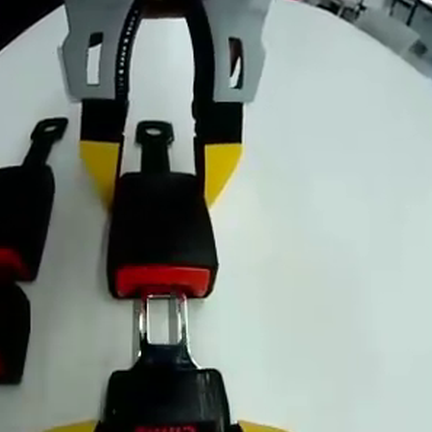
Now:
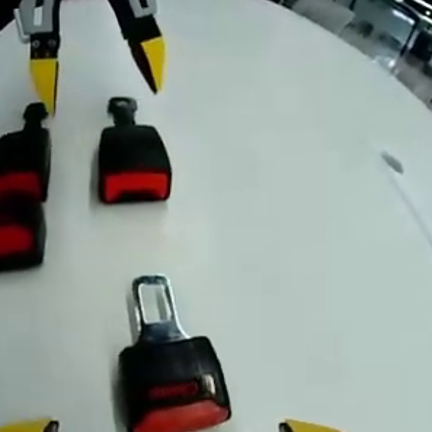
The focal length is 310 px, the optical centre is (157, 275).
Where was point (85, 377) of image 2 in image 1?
out of view
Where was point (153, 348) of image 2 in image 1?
moved
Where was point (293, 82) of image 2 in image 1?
[366, 115]
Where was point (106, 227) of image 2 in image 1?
[113, 335]
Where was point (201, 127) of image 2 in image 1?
[261, 175]
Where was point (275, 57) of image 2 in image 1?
[344, 80]
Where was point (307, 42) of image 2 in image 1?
[373, 65]
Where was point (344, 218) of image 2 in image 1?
[419, 324]
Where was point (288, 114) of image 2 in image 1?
[365, 161]
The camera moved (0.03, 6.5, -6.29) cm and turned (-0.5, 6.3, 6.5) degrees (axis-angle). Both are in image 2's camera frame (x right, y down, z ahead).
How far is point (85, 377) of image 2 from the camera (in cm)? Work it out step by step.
Same point in image 1: out of view, so can't triangulate
Depth by eye ≈ 16.1 cm
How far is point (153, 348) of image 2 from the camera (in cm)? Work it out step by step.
Same point in image 1: it moved, so can't triangulate
Depth by eye ≈ 14.6 cm
